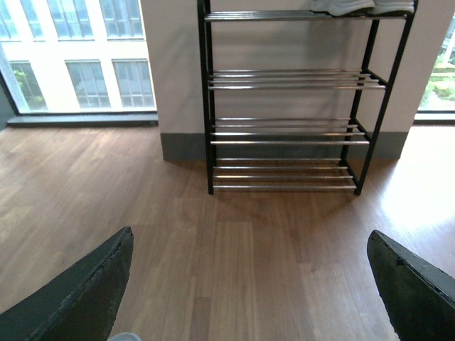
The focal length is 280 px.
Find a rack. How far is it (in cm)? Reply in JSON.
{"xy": [228, 173], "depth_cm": 106.6}
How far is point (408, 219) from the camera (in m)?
0.84
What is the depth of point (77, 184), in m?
1.03
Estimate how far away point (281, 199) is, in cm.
93.0
